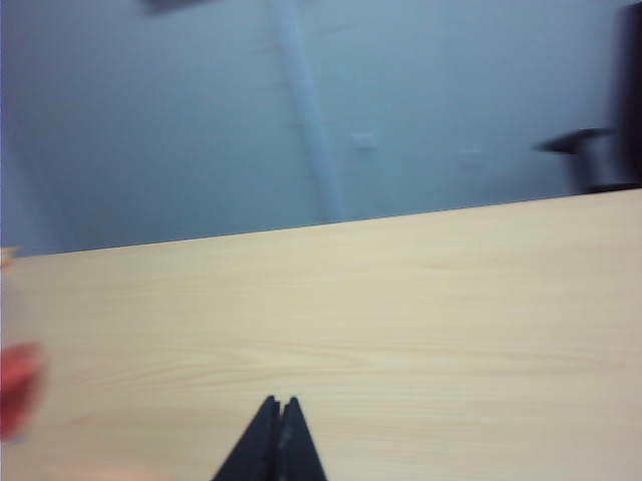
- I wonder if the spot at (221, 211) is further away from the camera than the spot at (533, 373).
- Yes.
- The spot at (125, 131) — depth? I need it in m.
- 2.10 metres.
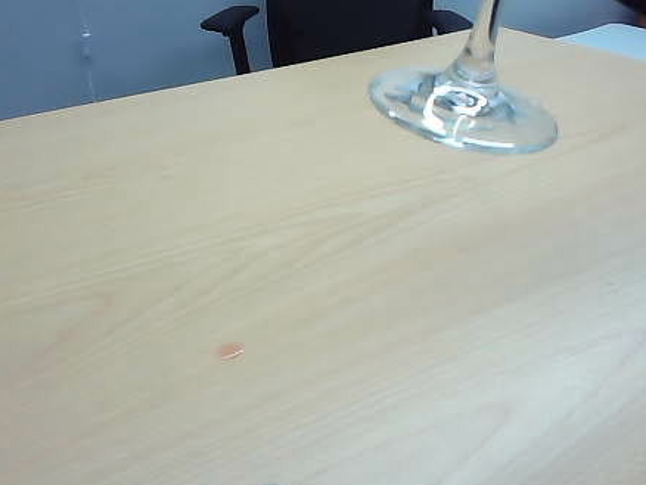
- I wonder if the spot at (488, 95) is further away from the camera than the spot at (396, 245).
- Yes.
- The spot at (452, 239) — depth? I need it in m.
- 0.45 metres.
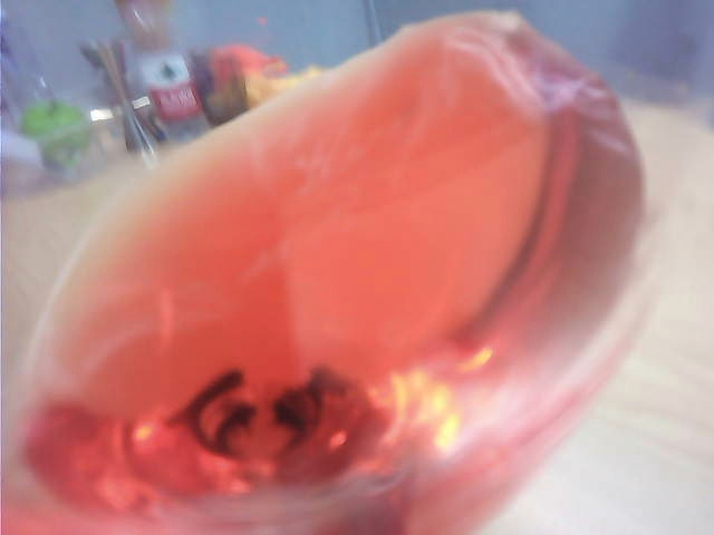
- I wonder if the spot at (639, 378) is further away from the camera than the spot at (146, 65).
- No.
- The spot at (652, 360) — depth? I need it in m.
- 0.26 metres.
